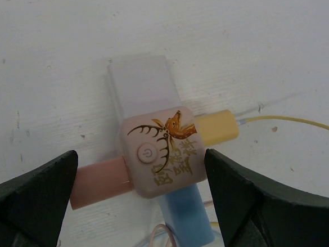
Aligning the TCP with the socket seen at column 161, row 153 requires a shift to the right.
